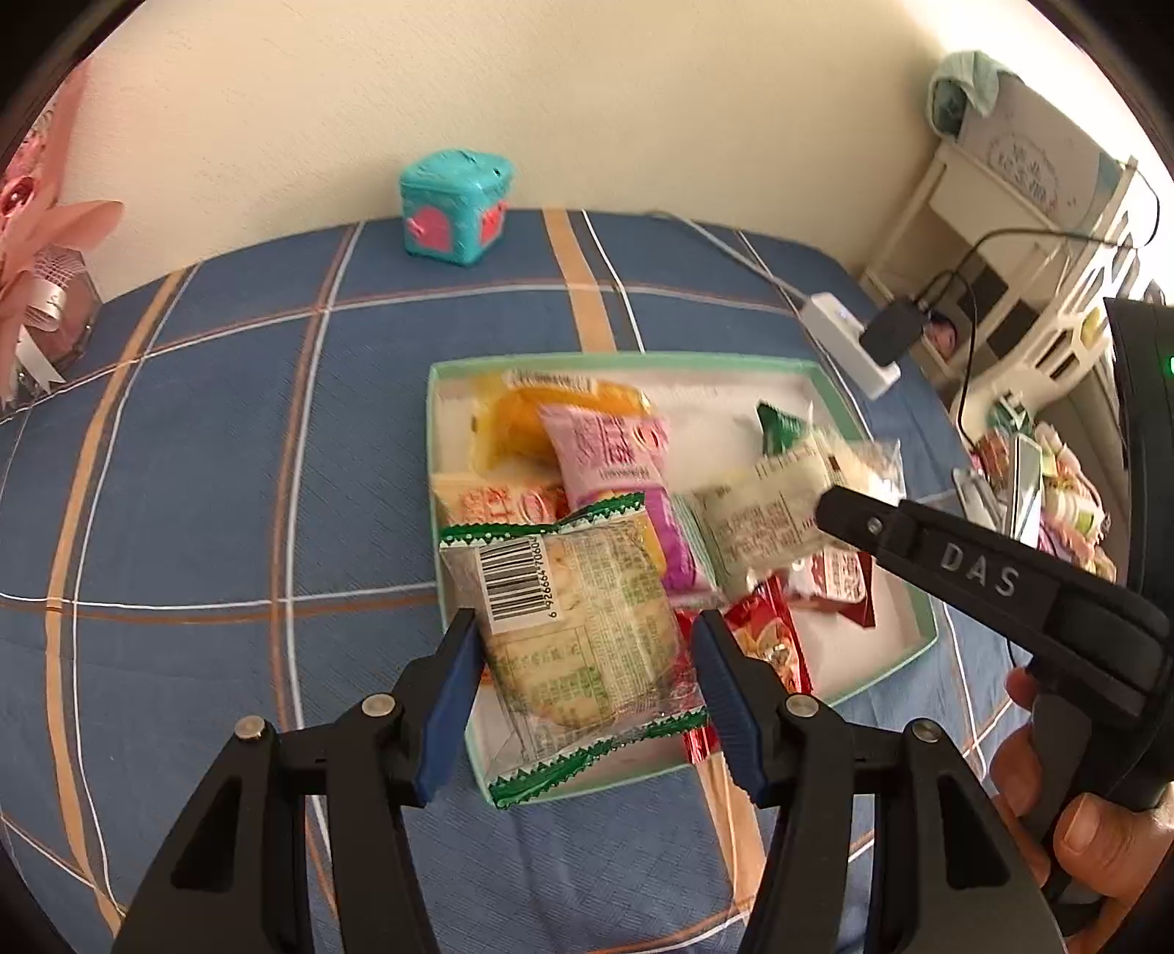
The barcode at pixel (519, 594) is at a depth of four inches.
Between the teal toy box and the green packet at pixel (585, 647), the one lying at greater depth is the teal toy box.
